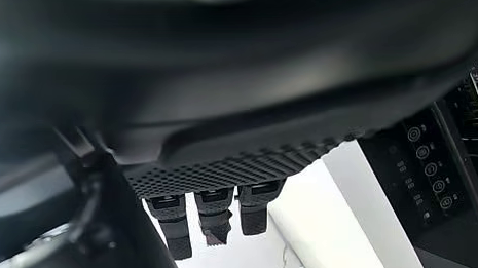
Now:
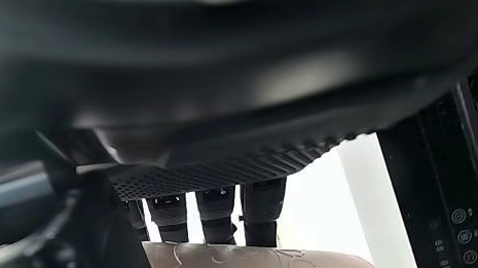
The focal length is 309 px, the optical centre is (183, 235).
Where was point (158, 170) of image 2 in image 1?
on the gripper
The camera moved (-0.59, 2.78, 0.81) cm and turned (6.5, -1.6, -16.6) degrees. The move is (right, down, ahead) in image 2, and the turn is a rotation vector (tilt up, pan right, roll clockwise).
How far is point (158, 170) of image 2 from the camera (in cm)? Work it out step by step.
Match in image 1: it moves with the camera, so can't triangulate
Estimated depth ≈ 8.6 cm
